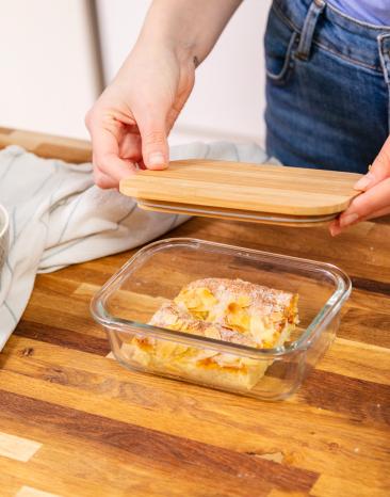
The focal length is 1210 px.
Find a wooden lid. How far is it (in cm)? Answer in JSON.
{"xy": [244, 188], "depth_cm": 89.1}
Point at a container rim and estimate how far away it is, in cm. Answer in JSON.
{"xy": [213, 342], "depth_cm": 83.5}
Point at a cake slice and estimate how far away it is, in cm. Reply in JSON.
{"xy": [218, 323], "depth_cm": 88.0}
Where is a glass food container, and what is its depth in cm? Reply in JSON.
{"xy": [221, 263], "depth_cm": 97.1}
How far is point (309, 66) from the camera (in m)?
1.15
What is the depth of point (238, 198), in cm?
87.1
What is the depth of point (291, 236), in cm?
105.0
